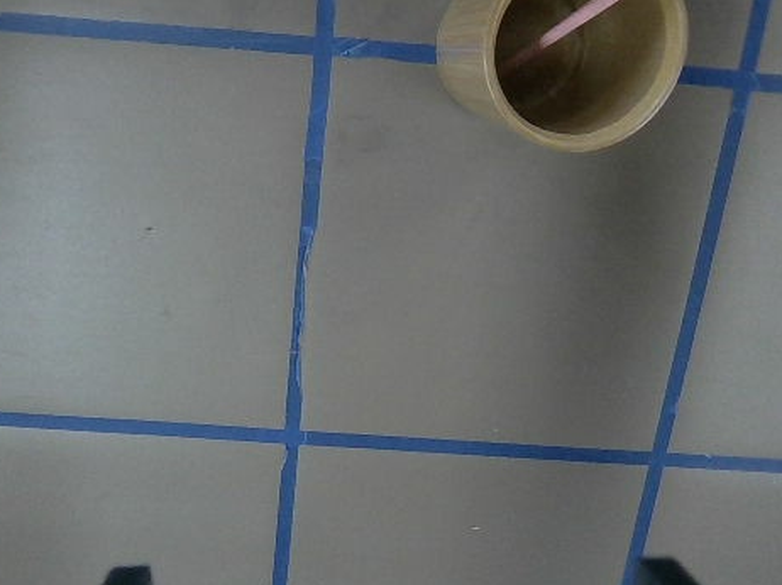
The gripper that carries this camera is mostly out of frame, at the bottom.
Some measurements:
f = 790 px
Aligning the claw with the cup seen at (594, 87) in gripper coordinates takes 117 millimetres to the right and 134 millimetres up.
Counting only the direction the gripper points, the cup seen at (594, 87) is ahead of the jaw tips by 242 millimetres.
